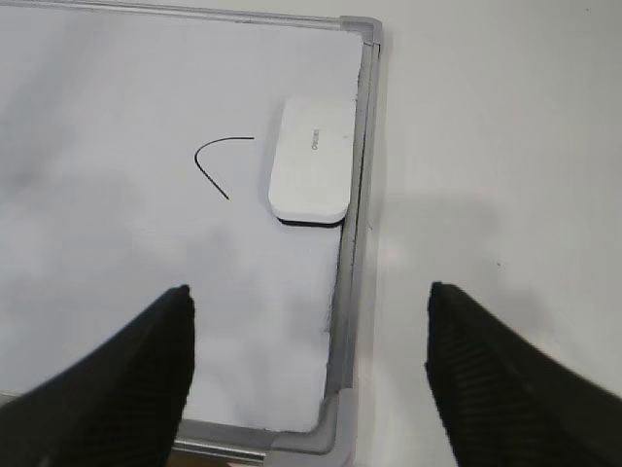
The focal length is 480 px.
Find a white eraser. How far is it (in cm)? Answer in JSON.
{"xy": [312, 167], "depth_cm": 36.7}
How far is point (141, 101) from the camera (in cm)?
45.2
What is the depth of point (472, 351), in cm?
9.2
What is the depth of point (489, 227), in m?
0.370
